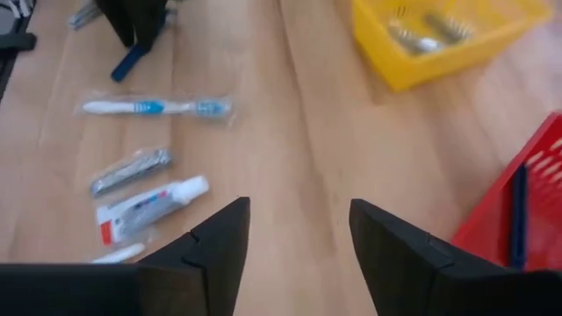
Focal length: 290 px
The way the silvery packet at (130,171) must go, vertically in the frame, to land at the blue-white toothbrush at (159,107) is up.
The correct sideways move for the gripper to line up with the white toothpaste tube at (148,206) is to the left.
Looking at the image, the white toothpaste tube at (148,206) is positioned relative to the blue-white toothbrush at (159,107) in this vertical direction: down.
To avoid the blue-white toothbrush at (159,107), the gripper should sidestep right.
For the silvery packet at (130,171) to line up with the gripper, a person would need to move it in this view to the right.
